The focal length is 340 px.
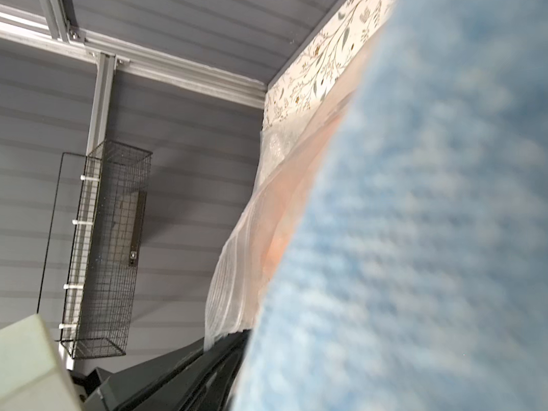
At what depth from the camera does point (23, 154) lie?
702 mm

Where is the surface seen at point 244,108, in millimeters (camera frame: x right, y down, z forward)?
(-76, -234, 912)

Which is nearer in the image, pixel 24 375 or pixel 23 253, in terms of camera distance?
pixel 24 375

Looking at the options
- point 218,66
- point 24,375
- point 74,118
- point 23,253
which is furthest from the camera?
point 218,66

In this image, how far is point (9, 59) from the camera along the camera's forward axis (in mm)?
713

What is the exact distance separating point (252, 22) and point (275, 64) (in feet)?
0.462

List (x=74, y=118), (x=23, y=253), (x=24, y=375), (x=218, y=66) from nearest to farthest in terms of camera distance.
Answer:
(x=24, y=375) < (x=23, y=253) < (x=74, y=118) < (x=218, y=66)

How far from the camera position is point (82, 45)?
2.456ft

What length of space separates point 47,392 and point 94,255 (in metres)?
0.683

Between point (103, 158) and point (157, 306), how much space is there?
1.046 feet

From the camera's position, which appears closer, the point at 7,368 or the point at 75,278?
the point at 7,368

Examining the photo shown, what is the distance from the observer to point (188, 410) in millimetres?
173

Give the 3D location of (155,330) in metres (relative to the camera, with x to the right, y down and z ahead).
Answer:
(-0.260, 0.257, 0.754)

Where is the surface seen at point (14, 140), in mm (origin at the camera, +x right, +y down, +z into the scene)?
(-514, -118, 699)

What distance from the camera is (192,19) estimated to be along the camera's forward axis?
0.689 m

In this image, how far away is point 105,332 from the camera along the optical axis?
716mm

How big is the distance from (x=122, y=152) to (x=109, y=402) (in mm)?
666

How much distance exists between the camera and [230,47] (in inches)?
29.98

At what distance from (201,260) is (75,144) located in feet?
1.149

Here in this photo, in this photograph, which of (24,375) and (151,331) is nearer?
(24,375)

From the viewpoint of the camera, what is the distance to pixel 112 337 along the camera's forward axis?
71.7cm

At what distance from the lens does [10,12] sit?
690mm

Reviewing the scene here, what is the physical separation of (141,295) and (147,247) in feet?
0.325
